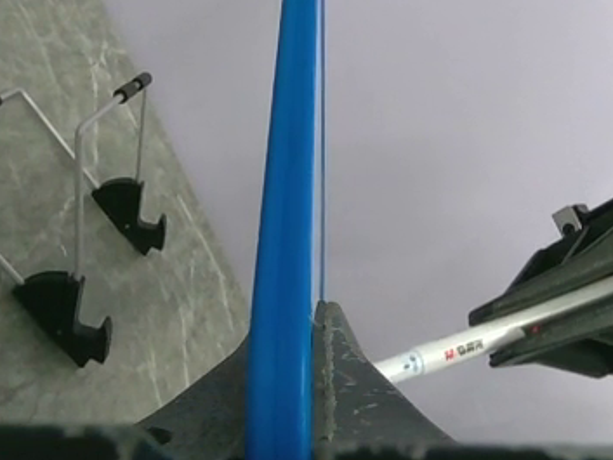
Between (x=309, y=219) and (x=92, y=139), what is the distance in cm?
57.7

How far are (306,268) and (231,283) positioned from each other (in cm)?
67.8

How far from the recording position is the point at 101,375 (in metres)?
0.486

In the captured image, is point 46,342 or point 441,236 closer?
point 46,342

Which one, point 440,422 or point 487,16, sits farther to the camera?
point 440,422

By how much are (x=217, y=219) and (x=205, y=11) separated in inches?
9.33

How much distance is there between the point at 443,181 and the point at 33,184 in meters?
0.414

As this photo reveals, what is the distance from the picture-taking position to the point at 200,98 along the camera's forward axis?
2.590 feet

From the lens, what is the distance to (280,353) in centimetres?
7.1

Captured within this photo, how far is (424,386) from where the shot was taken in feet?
2.502

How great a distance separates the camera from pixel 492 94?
71.1cm

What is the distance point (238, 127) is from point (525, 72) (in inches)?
12.60

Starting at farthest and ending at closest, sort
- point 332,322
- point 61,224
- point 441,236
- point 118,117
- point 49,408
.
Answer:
point 441,236 > point 118,117 > point 61,224 > point 49,408 > point 332,322

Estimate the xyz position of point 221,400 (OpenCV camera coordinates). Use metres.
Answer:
(-0.011, 0.022, 0.090)

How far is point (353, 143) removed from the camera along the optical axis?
29.61 inches

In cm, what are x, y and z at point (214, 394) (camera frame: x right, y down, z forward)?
(-1.2, 2.2, 9.2)

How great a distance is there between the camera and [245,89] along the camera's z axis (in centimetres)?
77.6

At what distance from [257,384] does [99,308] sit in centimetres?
47.3

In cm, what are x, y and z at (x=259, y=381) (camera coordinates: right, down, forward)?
(-0.5, 1.6, 7.1)

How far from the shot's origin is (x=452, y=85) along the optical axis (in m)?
0.720

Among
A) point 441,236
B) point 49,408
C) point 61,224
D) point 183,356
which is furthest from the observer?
point 441,236

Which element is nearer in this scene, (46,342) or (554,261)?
(554,261)

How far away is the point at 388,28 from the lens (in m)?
0.731
